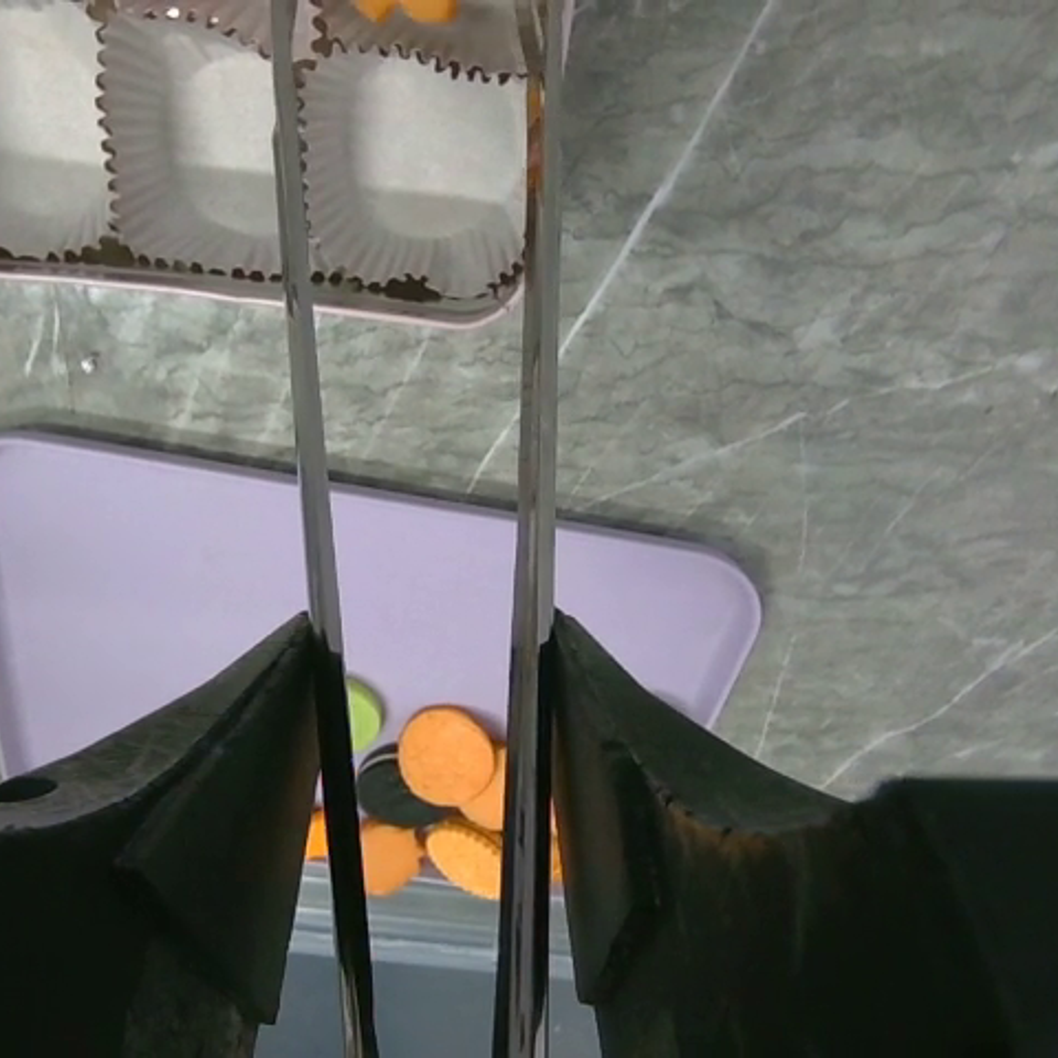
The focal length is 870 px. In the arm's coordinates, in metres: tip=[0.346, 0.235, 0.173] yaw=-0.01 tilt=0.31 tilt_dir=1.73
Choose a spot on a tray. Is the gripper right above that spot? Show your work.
Tray: pixel (126, 571)
Going straight down, the gripper lands at: (479, 319)
Gap right in the picture: about -0.139 m
Gap up in the picture: about -0.104 m
Picture right, in the arm's axes = (cos(yaw), sin(yaw)) = (cos(-0.01), sin(-0.01)) = (1.000, -0.010)
Picture up, in the arm's axes = (-sin(yaw), cos(yaw)) = (0.010, 1.000)
Move = gap right * picture right + gap up * picture up = -0.139 * (1.000, -0.010) + (-0.104) * (0.010, 1.000) = (-0.140, -0.103) m
New position = tip + move = (0.346, 0.235) + (-0.140, -0.103) = (0.206, 0.132) m
Distance to move = sqrt((-0.140)^2 + (-0.103)^2) = 0.174 m
Lined up (within 0.02 m)? 0.174 >= 0.02, so no
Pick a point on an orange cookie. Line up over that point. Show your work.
Orange cookie: pixel (444, 748)
Going straight down, the gripper lands at: (479, 319)
Gap right in the picture: about -0.013 m
Gap up in the picture: about -0.184 m
Picture right, in the arm's axes = (cos(yaw), sin(yaw)) = (cos(-0.01), sin(-0.01)) = (1.000, -0.010)
Picture up, in the arm's axes = (-sin(yaw), cos(yaw)) = (0.010, 1.000)
Move = gap right * picture right + gap up * picture up = -0.013 * (1.000, -0.010) + (-0.184) * (0.010, 1.000) = (-0.015, -0.184) m
New position = tip + move = (0.346, 0.235) + (-0.015, -0.184) = (0.331, 0.051) m
Distance to move = sqrt((-0.015)^2 + (-0.184)^2) = 0.185 m
Lined up before moving (within 0.02 m)? 0.185 >= 0.02, so no
